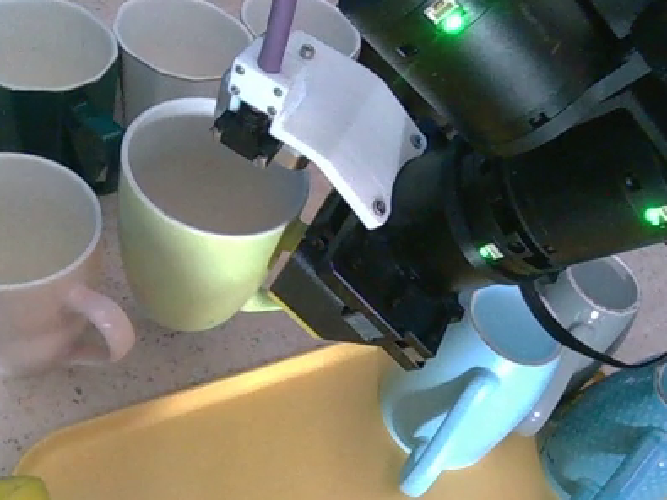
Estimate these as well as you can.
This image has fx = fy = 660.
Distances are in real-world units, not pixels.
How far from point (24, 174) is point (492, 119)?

24.5 cm

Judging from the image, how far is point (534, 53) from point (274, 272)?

16.3 cm

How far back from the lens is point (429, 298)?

25.7 cm

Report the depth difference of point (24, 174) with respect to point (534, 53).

16.8 cm

